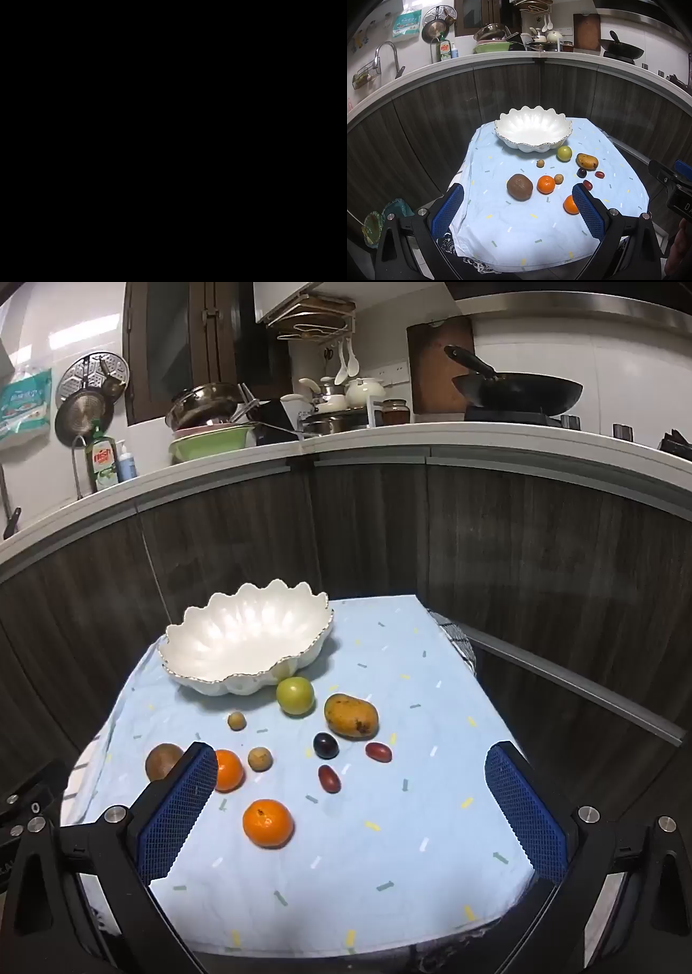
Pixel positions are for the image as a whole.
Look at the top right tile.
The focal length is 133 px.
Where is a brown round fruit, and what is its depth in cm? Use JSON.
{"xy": [520, 187], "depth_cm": 28.1}
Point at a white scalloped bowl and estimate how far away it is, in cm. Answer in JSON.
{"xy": [533, 129], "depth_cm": 54.9}
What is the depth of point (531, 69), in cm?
70.5
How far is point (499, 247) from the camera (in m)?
0.20
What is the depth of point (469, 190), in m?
0.32
